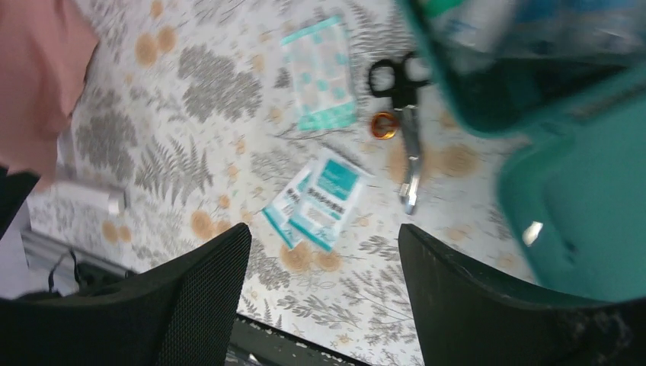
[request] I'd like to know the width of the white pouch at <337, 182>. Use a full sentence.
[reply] The span of the white pouch at <337, 182> from edge to edge is 5.4 cm.
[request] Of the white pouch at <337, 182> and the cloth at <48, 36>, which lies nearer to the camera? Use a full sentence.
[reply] Measured from the camera, the closer of the white pouch at <337, 182> and the cloth at <48, 36> is the white pouch.
